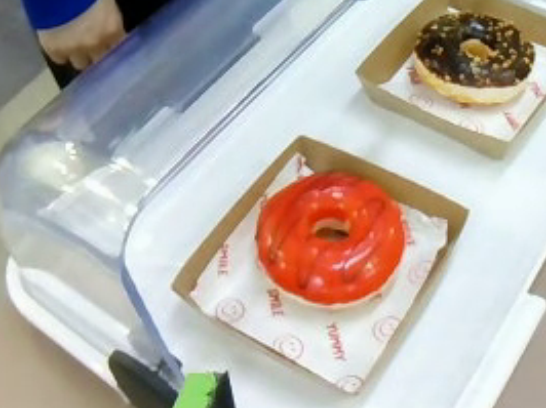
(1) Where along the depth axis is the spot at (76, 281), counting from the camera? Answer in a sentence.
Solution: The depth of the spot at (76, 281) is 37.0 cm.
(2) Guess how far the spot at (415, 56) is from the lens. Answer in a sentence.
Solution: The spot at (415, 56) has a depth from the camera of 54.5 cm.
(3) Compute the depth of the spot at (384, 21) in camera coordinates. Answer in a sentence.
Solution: Seen from the camera, the spot at (384, 21) lies at a depth of 60.9 cm.
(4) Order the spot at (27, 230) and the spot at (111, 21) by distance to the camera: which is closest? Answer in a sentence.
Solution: Of the spot at (111, 21) and the spot at (27, 230), the one nearer the lens is the spot at (27, 230).
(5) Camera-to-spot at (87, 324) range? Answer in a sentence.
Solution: The camera depth at the spot at (87, 324) is 42.6 cm.
